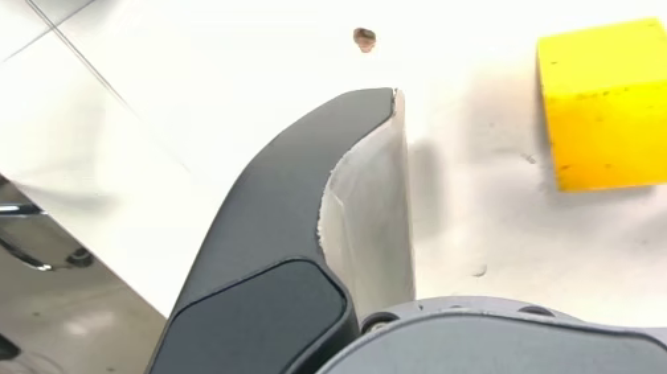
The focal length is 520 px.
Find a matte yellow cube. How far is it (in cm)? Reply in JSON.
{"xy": [617, 107], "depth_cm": 15.6}
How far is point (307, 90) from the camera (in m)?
0.218
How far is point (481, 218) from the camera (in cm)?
24.6
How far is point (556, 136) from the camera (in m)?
0.165
